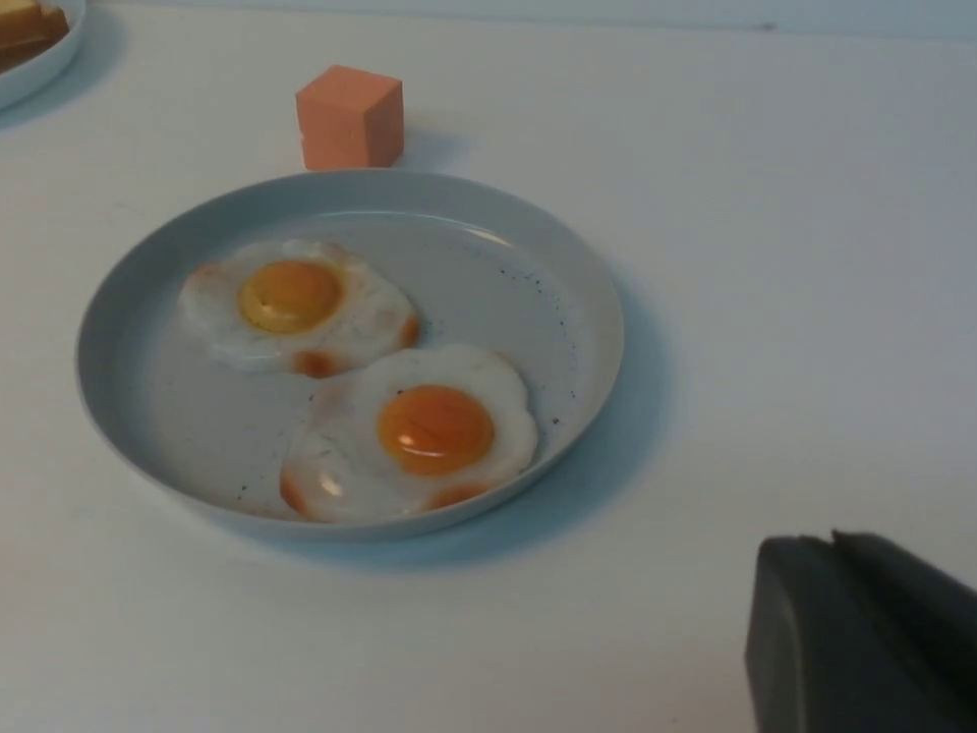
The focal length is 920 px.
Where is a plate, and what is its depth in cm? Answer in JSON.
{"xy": [503, 278], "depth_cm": 36.0}
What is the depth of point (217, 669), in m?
0.248
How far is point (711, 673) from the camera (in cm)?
24.7
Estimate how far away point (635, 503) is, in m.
0.288
